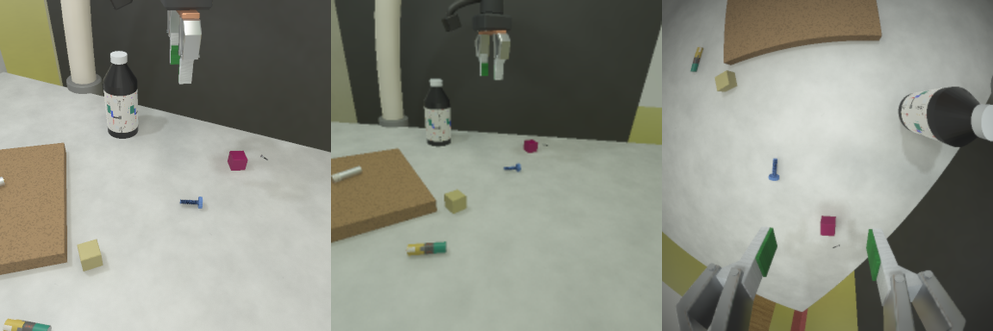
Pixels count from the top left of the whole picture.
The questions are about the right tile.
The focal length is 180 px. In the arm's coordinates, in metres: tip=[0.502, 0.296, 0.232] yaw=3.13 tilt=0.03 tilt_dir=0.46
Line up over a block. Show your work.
Block: at (725, 81)
Spot straight below the gripper: (832, 159)
Offset right in the picture ≈ -0.168 m
Offset up in the picture ≈ 0.143 m
Picture right, in the arm's axes = (cos(yaw), sin(yaw)) = (cos(3.13), sin(3.13)) = (-1.000, 0.012)
Picture up, in the arm's axes = (-sin(yaw), cos(yaw)) = (-0.012, -1.000)
Move = offset right * picture right + offset up * picture up = -0.168 * (-1.000, 0.012) + 0.143 * (-0.012, -1.000) = (0.166, -0.145) m
Goal = tip + move = (0.502, 0.296) + (0.166, -0.145) = (0.668, 0.151) m
Length of the move = sqrt(0.166^2 + (-0.145)^2) = 0.220 m
Lined up already (within 0.02 m)? 0.220 >= 0.02, so no
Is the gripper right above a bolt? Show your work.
Bolt: at (775, 174)
Spot straight below the gripper: (832, 159)
Offset right in the picture ≈ -0.097 m
Offset up in the picture ≈ -0.021 m
Picture right, in the arm's axes = (cos(yaw), sin(yaw)) = (cos(3.13), sin(3.13)) = (-1.000, 0.012)
Picture up, in the arm's axes = (-sin(yaw), cos(yaw)) = (-0.012, -1.000)
Move = offset right * picture right + offset up * picture up = -0.097 * (-1.000, 0.012) + (-0.021) * (-0.012, -1.000) = (0.097, 0.020) m
Goal = tip + move = (0.502, 0.296) + (0.097, 0.020) = (0.599, 0.316) m
Length of the move = sqrt(0.097^2 + 0.020^2) = 0.099 m
Lined up (within 0.02 m)? 0.099 >= 0.02, so no
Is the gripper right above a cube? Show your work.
Cube: at (827, 225)
Spot straight below the gripper: (832, 159)
Offset right in the picture ≈ -0.008 m
Offset up in the picture ≈ -0.110 m
Picture right, in the arm's axes = (cos(yaw), sin(yaw)) = (cos(3.13), sin(3.13)) = (-1.000, 0.012)
Picture up, in the arm's axes = (-sin(yaw), cos(yaw)) = (-0.012, -1.000)
Move = offset right * picture right + offset up * picture up = -0.008 * (-1.000, 0.012) + (-0.110) * (-0.012, -1.000) = (0.009, 0.110) m
Goal = tip + move = (0.502, 0.296) + (0.009, 0.110) = (0.511, 0.406) m
Length of the move = sqrt(0.009^2 + 0.110^2) = 0.110 m
Lined up (within 0.02 m)? 0.110 >= 0.02, so no
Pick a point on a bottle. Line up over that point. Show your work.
Bottle: at (949, 117)
Spot straight below the gripper: (832, 159)
Offset right in the picture ≈ 0.112 m
Offset up in the picture ≈ 0.082 m
Picture right, in the arm's axes = (cos(yaw), sin(yaw)) = (cos(3.13), sin(3.13)) = (-1.000, 0.012)
Picture up, in the arm's axes = (-sin(yaw), cos(yaw)) = (-0.012, -1.000)
Move = offset right * picture right + offset up * picture up = 0.112 * (-1.000, 0.012) + 0.082 * (-0.012, -1.000) = (-0.113, -0.081) m
Goal = tip + move = (0.502, 0.296) + (-0.113, -0.081) = (0.389, 0.215) m
Length of the move = sqrt((-0.113)^2 + (-0.081)^2) = 0.139 m
Lined up already (within 0.02 m)? 0.139 >= 0.02, so no
